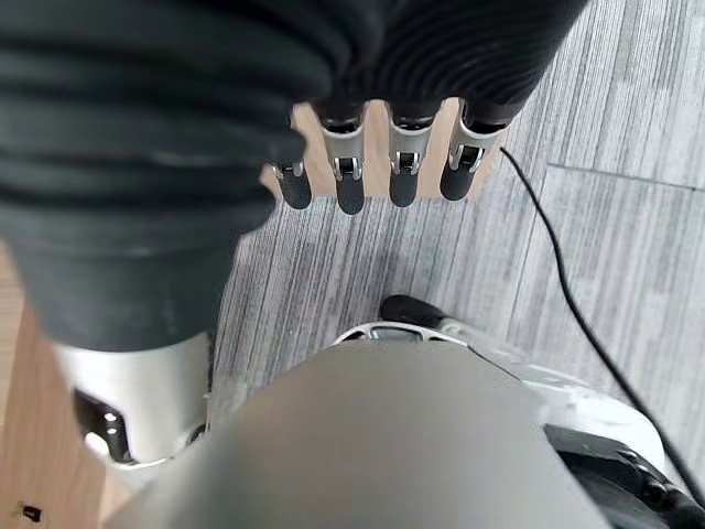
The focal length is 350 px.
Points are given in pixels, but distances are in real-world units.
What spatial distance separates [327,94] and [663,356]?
642 mm

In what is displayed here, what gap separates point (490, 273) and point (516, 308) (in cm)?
6.3

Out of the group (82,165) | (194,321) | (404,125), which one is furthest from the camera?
(404,125)

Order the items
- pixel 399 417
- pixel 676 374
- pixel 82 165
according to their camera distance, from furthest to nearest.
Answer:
pixel 676 374 > pixel 399 417 > pixel 82 165

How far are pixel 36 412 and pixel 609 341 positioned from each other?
2.893 ft

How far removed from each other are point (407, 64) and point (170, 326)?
68mm

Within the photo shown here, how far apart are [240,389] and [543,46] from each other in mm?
597

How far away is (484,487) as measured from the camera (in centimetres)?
7.7

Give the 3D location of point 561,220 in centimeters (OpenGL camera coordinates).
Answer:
(33.6, 8.9, -51.5)

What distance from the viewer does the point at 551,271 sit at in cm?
51.5

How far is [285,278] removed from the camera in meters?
0.576

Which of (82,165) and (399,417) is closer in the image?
(82,165)

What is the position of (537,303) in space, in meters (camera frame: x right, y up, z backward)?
(0.301, -0.034, -0.517)

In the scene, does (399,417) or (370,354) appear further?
(370,354)

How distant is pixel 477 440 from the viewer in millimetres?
93

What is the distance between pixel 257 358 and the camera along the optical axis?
579 mm

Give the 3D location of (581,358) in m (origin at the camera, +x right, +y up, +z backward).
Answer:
(0.359, -0.114, -0.504)

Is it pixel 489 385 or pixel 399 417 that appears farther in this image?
pixel 489 385

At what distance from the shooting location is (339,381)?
0.115m

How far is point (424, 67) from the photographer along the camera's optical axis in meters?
0.068

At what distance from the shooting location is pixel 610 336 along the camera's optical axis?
49.9 cm

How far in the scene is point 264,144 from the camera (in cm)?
6.3

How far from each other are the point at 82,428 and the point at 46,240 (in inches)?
2.27
